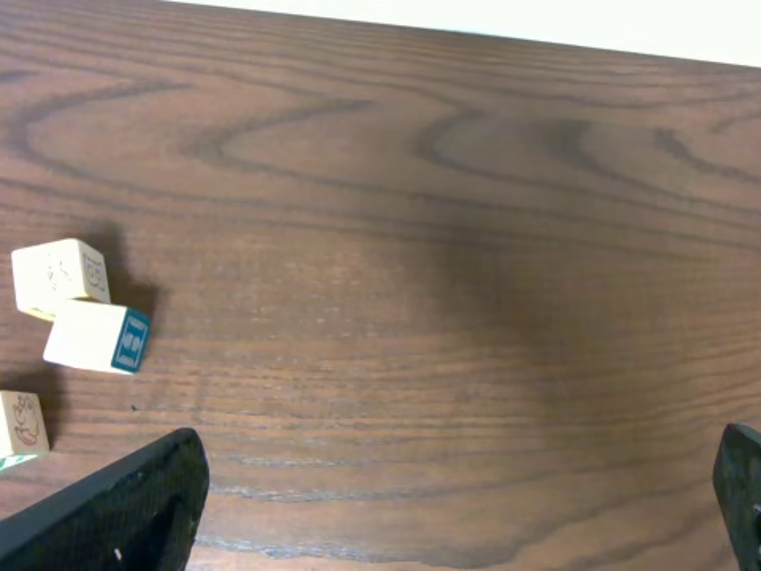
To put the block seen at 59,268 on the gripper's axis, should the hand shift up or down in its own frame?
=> down
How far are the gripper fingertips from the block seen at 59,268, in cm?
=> 25 centimeters
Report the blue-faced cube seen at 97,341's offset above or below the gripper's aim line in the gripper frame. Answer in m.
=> down 0.05 meters
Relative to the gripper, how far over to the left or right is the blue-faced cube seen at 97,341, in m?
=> left 0.17 meters
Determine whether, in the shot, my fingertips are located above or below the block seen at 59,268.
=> below
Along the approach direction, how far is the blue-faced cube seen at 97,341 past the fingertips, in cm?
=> 14 centimeters
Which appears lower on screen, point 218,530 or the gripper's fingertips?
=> point 218,530
